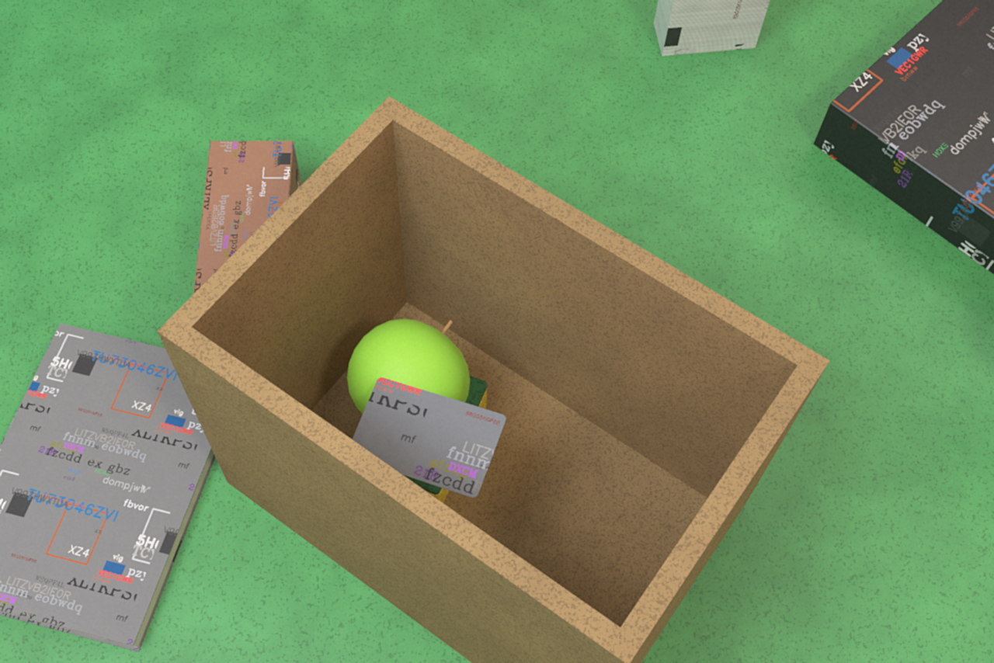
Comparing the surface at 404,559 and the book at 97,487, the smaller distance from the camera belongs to the surface at 404,559.
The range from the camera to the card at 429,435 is 732 millimetres.
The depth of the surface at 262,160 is 870 millimetres.
